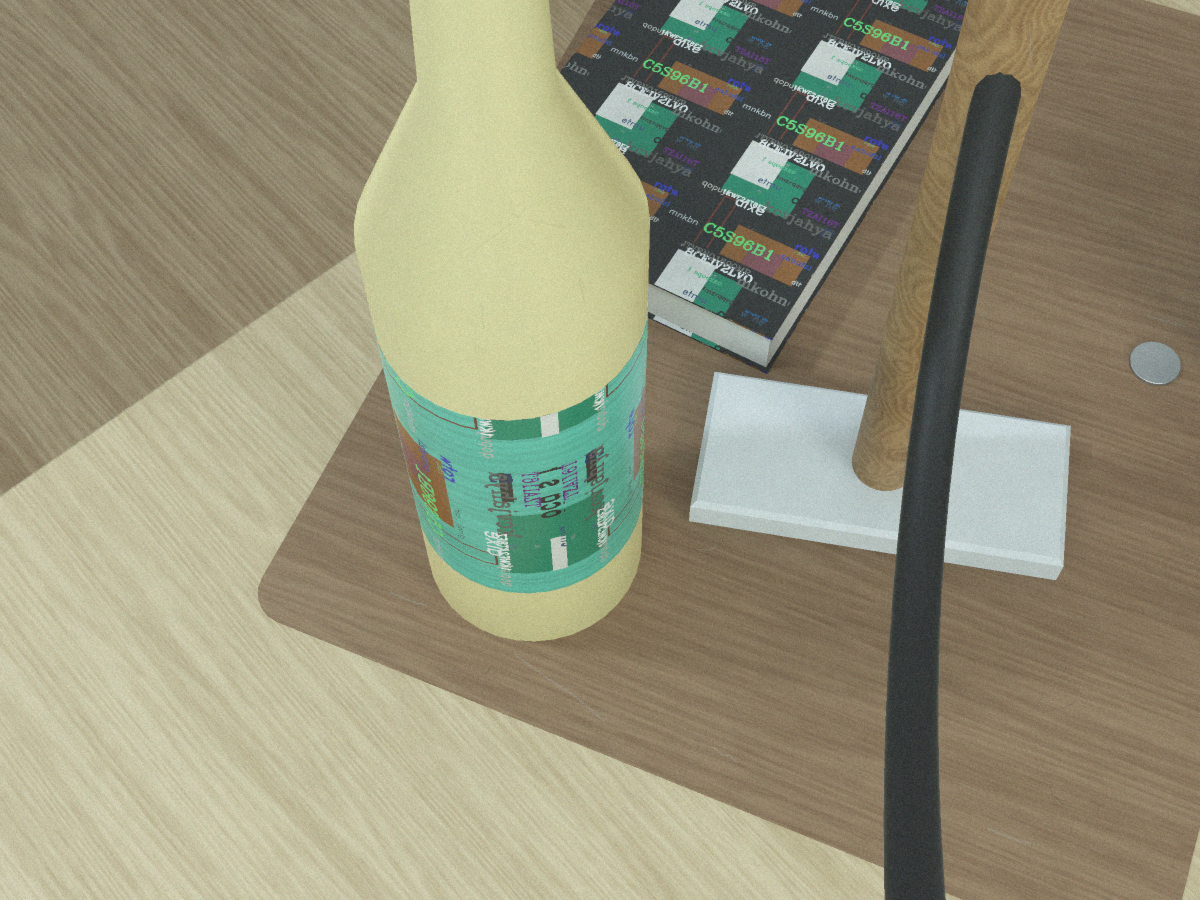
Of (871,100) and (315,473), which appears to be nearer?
(315,473)

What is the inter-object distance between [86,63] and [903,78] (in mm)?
1220

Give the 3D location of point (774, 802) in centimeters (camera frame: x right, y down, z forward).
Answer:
(5.7, 11.5, 53.2)

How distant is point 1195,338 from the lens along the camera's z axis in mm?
619

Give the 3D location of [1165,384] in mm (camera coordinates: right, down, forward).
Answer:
(211, -24, 608)

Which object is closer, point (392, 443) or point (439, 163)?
point (439, 163)

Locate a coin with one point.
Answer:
(1154, 363)

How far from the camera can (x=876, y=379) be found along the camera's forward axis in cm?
52.4

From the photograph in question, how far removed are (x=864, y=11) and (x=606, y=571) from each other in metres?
0.280

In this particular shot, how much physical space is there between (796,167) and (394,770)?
0.275 metres

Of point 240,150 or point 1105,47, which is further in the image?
point 240,150

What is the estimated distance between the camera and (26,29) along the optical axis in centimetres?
168.4

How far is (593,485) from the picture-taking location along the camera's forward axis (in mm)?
478

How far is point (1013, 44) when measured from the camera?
0.379m

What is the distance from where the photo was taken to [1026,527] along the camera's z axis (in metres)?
0.564

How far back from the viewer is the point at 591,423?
1.464ft

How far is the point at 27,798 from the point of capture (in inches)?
21.11

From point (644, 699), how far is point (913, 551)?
0.173 m
